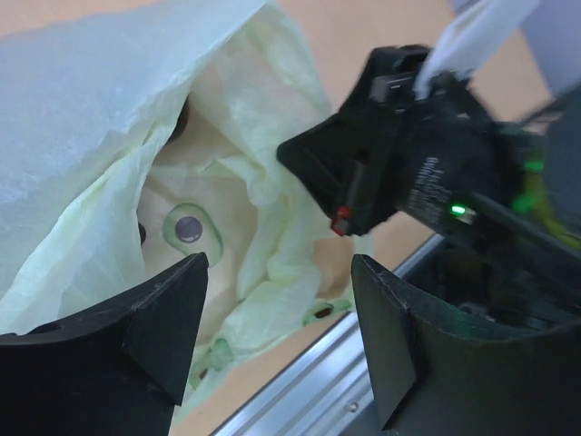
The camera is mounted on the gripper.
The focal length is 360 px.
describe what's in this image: A wrist-camera view of two dark gripper fingers over a tan surface with crumpled pale green, thin sheet-like material, a silver metal rail and a blurry black device on the right.
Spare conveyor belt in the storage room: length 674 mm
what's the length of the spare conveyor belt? 674 mm
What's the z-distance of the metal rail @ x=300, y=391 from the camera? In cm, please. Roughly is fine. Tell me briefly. Roughly 33 cm.
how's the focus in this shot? Soft, with blur on the right side
